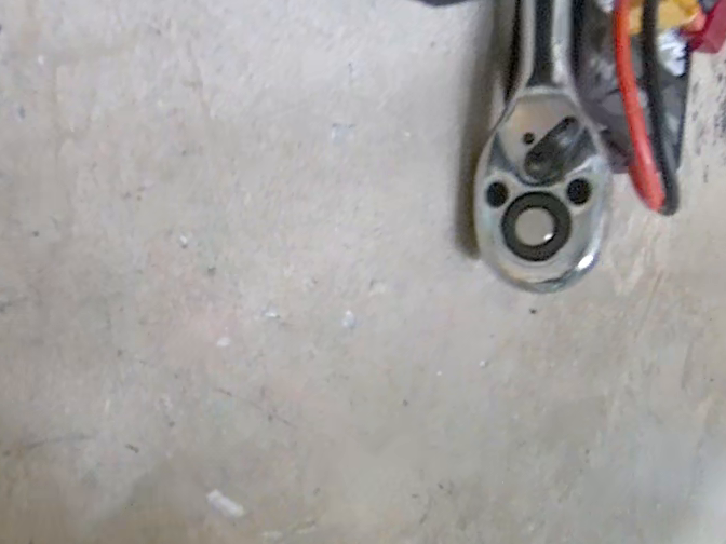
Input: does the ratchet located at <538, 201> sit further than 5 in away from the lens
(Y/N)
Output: Y.
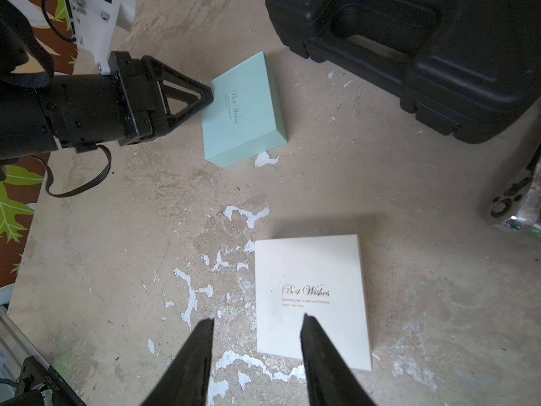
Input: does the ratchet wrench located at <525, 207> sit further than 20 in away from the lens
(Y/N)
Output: N.
